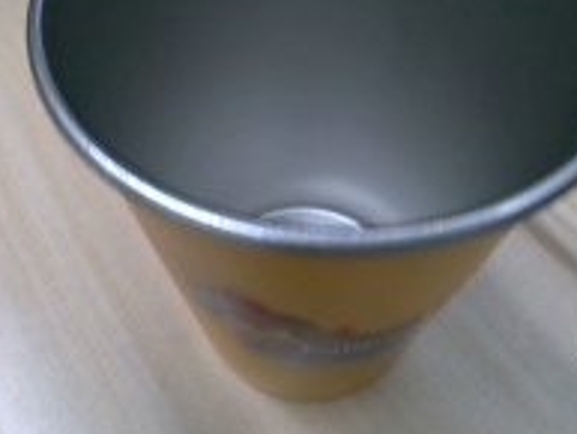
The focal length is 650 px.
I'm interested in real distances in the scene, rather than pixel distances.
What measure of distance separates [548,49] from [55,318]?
0.144 metres

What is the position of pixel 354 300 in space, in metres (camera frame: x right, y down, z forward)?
(0.009, 0.012, 0.093)

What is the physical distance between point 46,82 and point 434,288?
62 millimetres

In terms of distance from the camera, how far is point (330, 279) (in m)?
0.084

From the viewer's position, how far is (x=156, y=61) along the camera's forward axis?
0.128 metres

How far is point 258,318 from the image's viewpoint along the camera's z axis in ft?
0.353

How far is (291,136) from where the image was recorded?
17.0 cm

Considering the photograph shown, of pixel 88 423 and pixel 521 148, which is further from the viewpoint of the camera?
pixel 88 423

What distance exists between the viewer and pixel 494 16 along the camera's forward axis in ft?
0.393

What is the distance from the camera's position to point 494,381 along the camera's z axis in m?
0.178

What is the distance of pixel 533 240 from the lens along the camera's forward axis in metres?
0.199

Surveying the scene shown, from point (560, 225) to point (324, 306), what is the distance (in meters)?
0.130

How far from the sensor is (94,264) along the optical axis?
192 mm

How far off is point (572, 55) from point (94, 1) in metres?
0.077

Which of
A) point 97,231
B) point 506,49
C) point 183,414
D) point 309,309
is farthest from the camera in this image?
point 97,231

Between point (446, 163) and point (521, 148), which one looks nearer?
point (521, 148)

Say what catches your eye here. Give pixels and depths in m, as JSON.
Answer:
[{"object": "cup", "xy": [339, 127], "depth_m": 0.167}]

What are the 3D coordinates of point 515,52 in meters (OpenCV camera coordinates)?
(0.040, -0.029, 0.118)
